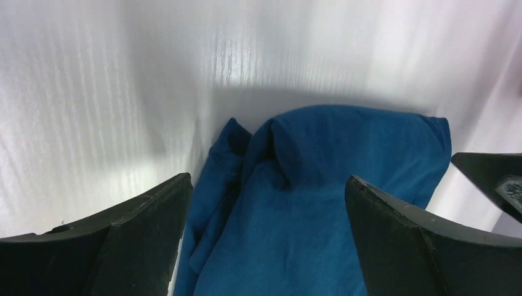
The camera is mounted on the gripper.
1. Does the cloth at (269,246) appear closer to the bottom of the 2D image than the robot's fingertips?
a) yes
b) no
a
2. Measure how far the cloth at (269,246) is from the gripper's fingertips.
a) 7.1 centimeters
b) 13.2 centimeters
a
